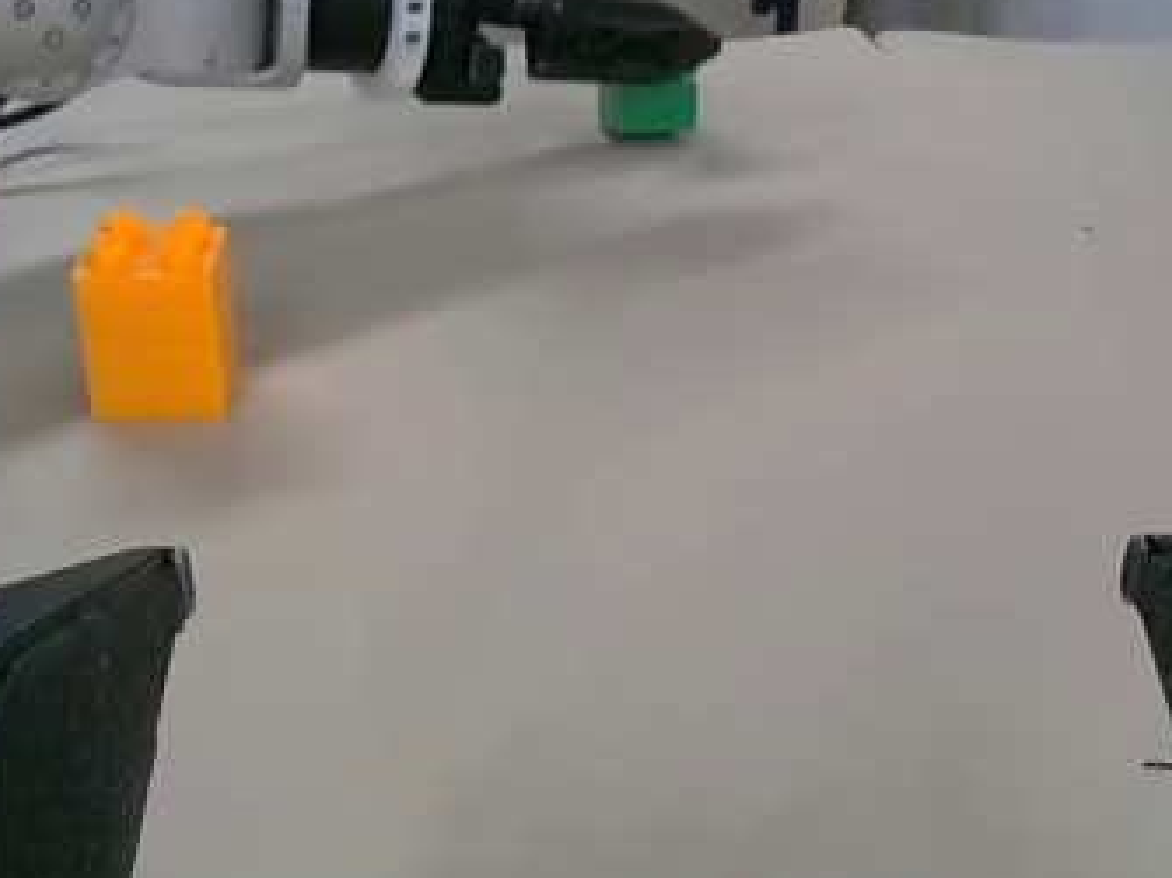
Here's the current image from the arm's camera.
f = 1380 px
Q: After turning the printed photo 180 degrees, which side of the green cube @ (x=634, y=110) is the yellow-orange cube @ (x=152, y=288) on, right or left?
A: right
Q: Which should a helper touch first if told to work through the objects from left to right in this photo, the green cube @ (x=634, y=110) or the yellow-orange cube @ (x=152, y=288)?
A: the yellow-orange cube
